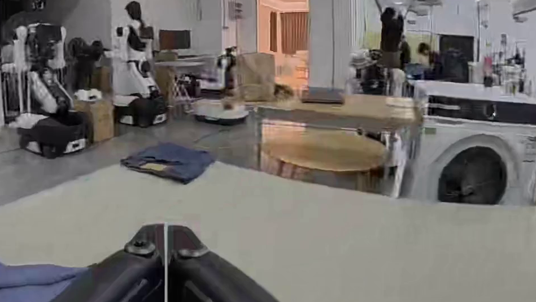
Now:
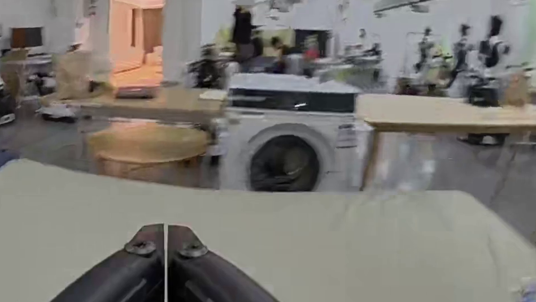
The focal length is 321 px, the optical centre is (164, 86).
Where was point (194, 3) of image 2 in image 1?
[339, 6]
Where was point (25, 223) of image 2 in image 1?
[257, 233]
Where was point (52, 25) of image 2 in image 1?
[199, 28]
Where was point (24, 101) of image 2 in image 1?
[175, 101]
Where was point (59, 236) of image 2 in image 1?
[300, 248]
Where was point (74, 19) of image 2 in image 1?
[220, 22]
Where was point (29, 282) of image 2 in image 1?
[291, 300]
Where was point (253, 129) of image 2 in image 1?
[449, 139]
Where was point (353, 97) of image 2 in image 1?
out of view
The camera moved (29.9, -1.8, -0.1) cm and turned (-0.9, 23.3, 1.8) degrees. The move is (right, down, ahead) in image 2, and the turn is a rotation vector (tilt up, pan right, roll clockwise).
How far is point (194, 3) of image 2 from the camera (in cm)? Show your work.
In image 1: (339, 6)
Lens distortion: too large to triangulate
Estimated depth: about 623.6 cm
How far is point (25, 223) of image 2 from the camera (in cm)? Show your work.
In image 1: (257, 233)
Lens distortion: too large to triangulate
Estimated depth: about 73.0 cm
